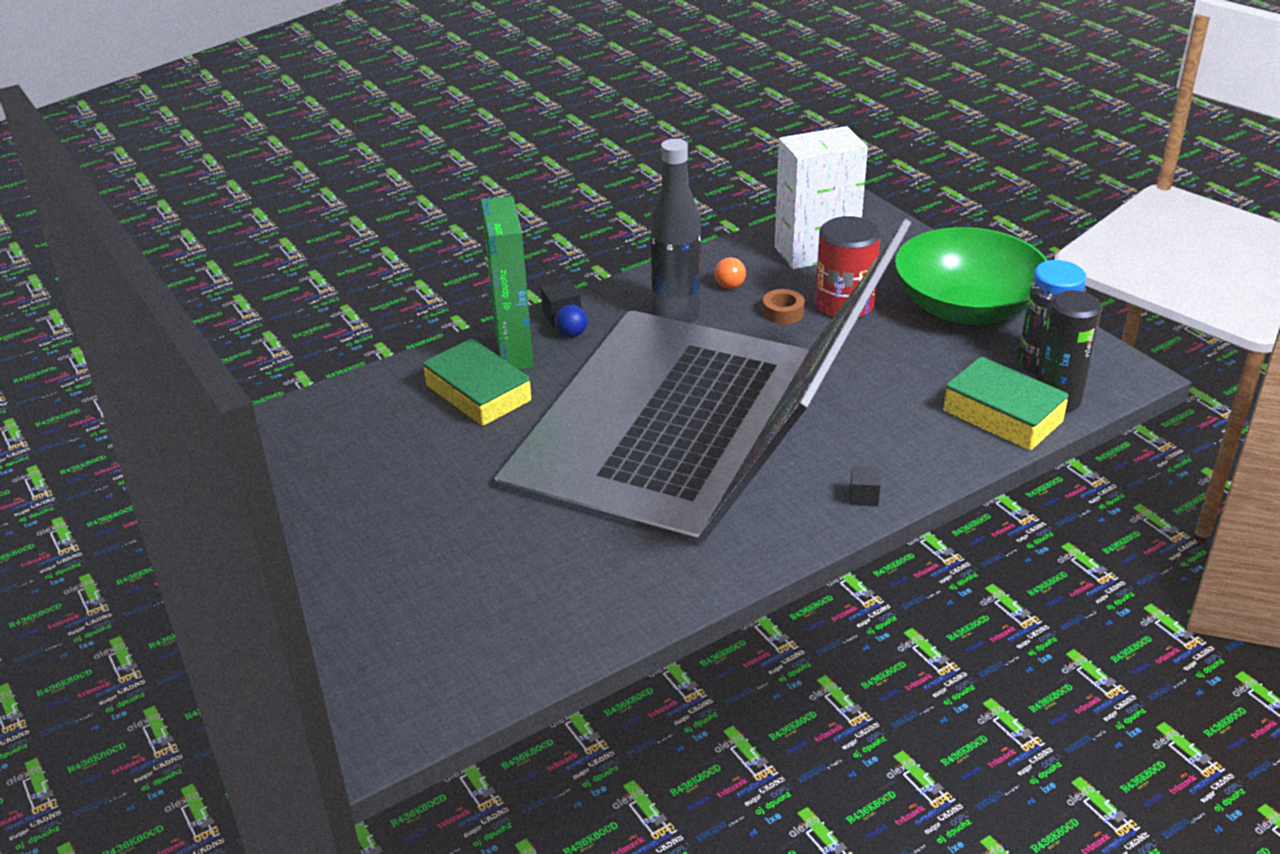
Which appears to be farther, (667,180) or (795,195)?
(795,195)

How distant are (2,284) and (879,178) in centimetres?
232.4

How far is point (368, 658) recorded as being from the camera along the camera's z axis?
1.299 metres

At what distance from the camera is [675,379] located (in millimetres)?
1616

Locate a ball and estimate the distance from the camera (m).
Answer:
(571, 321), 1.686 m

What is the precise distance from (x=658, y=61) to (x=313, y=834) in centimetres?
363.0

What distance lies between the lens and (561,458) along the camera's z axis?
150.7 centimetres

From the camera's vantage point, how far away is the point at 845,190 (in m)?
1.778

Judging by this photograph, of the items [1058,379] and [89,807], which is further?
[89,807]

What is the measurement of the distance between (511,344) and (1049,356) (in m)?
0.612

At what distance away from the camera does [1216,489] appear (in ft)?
8.544

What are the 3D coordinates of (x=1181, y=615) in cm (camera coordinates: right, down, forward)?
(97.9, 34.1, 251.7)

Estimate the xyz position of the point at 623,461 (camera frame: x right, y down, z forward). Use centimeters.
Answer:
(-1.8, 3.7, 150.1)

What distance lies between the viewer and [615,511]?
143.7 centimetres

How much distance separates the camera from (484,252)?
11.781ft

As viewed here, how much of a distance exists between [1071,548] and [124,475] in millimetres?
1792

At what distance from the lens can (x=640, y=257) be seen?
3.553 m

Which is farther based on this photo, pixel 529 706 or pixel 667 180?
pixel 667 180
